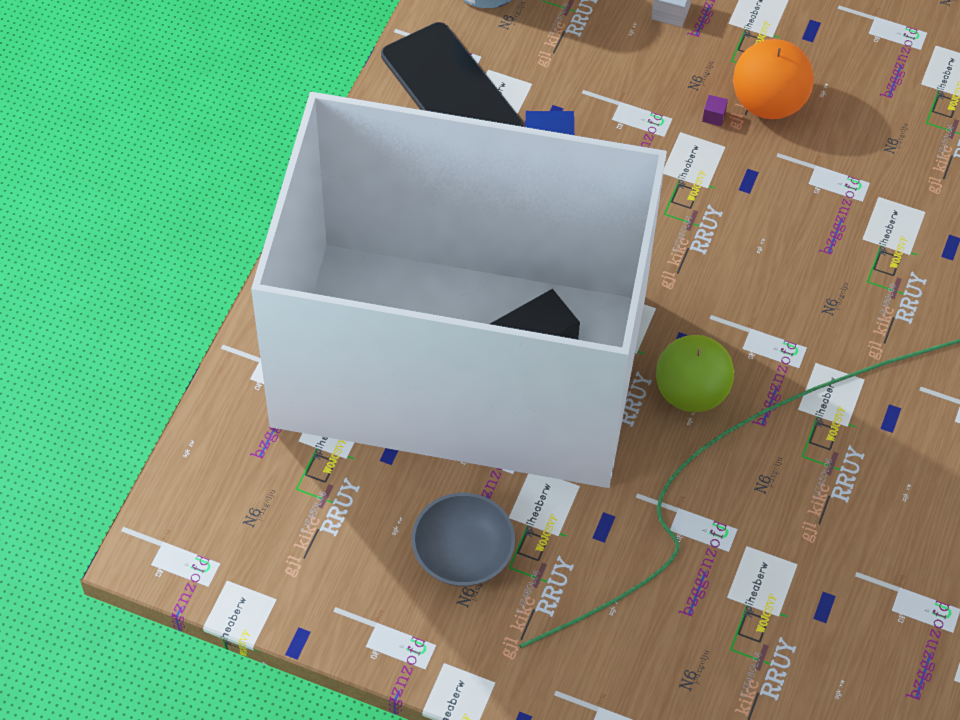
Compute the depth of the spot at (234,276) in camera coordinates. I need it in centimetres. 282 cm
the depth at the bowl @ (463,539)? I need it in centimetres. 186 cm
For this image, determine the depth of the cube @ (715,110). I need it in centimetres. 208 cm
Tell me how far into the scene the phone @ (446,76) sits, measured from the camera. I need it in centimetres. 211 cm
